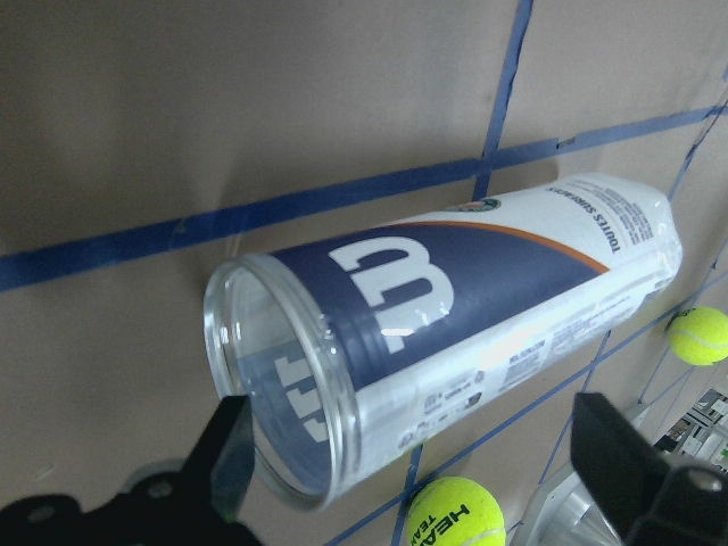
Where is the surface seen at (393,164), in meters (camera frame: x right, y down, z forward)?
(0.009, -0.040, 0.193)

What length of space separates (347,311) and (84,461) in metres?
0.10

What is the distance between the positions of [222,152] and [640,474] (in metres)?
0.13

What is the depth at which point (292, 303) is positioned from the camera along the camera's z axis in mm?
133

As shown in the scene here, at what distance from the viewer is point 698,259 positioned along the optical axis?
0.51m

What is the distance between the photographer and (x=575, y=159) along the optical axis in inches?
10.82

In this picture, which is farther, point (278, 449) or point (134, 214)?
point (278, 449)

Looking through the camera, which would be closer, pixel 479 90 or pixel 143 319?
pixel 143 319

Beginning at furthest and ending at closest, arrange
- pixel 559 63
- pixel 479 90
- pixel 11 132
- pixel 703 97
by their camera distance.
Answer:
pixel 703 97
pixel 559 63
pixel 479 90
pixel 11 132

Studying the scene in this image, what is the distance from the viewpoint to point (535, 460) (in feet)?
1.54

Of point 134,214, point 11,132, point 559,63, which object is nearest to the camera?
point 11,132

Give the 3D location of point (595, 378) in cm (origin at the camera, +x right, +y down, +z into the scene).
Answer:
(20.5, 9.3, 47.3)

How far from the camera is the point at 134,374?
0.540 ft

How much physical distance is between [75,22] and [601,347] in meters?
0.44

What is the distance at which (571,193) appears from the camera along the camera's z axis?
211 mm

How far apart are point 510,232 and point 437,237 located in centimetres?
2.9

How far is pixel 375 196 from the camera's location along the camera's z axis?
0.20 metres

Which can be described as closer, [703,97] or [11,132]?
[11,132]

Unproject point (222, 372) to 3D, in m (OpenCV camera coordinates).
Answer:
(-0.049, 0.033, 0.180)

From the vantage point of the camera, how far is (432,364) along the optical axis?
5.74 inches

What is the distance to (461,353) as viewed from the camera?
5.96 inches

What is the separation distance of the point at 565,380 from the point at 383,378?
33.5 cm

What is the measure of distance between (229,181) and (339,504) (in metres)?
0.20
